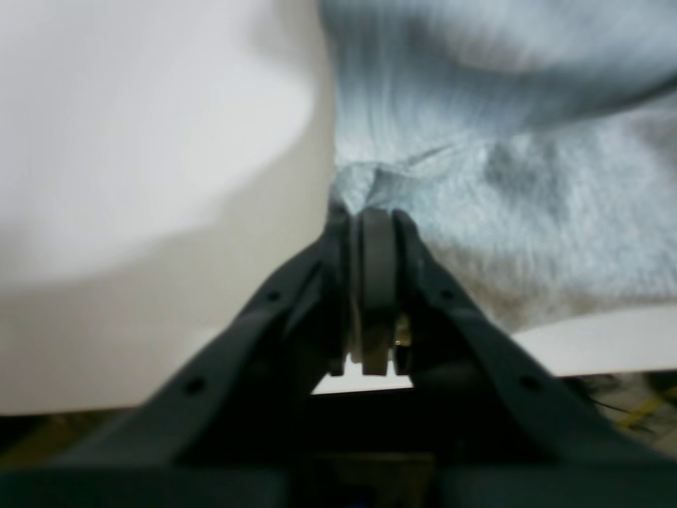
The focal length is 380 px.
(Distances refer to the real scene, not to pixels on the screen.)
I'm wondering how far the point at column 206, row 367 is from the point at column 163, row 243.
Answer: 5.2 inches
how far away is the point at column 163, row 243 from the camera in this shot
Answer: 7.2 inches
What depth does the camera see the point at column 170, row 201 at?
Answer: 6.9 inches
Depth check: which is nearer the camera, the point at column 11, row 100 or the point at column 537, row 382?
Answer: the point at column 537, row 382
Checking: how far is the point at column 79, row 269 from my camera right now?
Answer: 8.1 inches
What's the distance from my viewpoint to the point at column 197, row 223?
Answer: 6.9 inches
How far would I have to move to get from the point at column 79, row 269 to the point at column 197, row 223 in a straight line?
Answer: 3.1 inches
